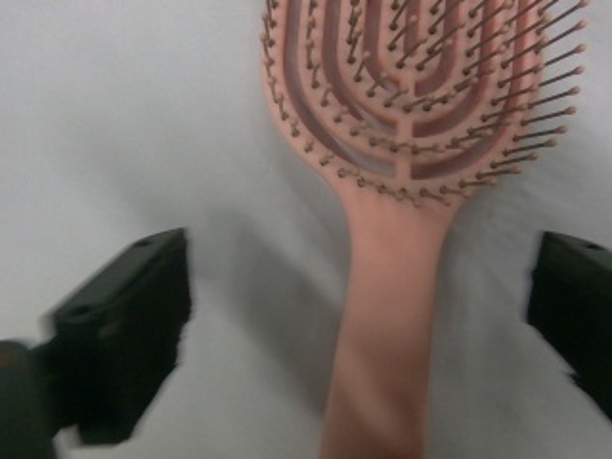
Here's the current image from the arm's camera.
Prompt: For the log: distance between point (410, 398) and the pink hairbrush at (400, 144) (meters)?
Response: 0.059 meters.

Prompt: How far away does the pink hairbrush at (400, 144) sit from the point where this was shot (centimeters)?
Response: 9.5 centimeters.

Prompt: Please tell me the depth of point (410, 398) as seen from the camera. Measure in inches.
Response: 3.7 inches.

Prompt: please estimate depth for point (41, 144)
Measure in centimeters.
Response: 11.3 centimeters.

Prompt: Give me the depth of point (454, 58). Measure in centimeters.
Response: 9.7 centimeters.

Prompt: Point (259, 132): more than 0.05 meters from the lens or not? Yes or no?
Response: Yes.

